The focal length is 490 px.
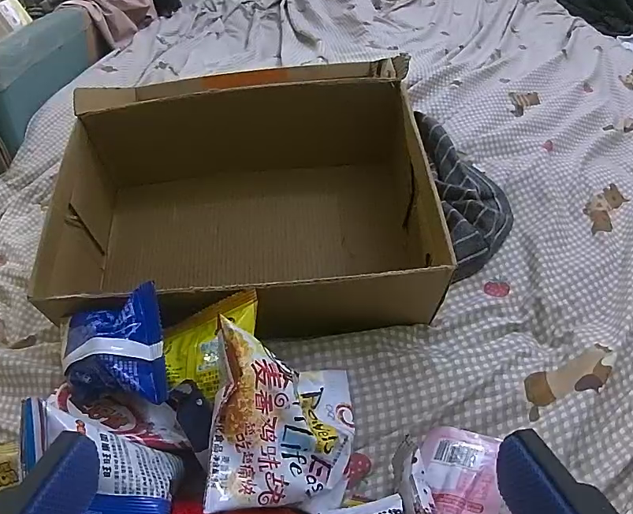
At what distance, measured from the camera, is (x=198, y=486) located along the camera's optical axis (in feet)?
0.774

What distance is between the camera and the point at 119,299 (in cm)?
28.9

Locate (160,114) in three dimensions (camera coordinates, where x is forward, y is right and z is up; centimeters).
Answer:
(39.6, -13.4, 12.6)

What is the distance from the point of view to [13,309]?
40.1 centimetres

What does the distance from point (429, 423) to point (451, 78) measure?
0.562 metres

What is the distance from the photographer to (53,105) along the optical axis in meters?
0.686

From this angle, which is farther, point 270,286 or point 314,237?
point 314,237

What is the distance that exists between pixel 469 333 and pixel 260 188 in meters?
0.235

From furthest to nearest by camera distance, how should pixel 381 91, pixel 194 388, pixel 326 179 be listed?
pixel 326 179
pixel 381 91
pixel 194 388

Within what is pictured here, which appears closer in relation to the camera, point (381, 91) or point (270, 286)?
point (270, 286)

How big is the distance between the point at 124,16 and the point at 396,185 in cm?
96.2

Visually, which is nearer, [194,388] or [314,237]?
[194,388]

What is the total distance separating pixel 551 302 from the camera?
35.7 centimetres

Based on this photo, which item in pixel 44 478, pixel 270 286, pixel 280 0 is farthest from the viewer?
pixel 280 0

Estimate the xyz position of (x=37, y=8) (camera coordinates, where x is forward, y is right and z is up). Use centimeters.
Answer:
(87.1, -62.4, 58.6)

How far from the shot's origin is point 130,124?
1.308 ft

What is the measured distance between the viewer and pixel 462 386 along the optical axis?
1.002 feet

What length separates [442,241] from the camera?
0.313 m

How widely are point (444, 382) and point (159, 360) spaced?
0.600 ft

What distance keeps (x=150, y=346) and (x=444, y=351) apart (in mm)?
206

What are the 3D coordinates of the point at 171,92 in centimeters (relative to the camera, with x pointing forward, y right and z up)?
(55.2, -17.4, 20.3)

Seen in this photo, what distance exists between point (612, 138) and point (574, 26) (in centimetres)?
58.4

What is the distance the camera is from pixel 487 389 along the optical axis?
0.986ft
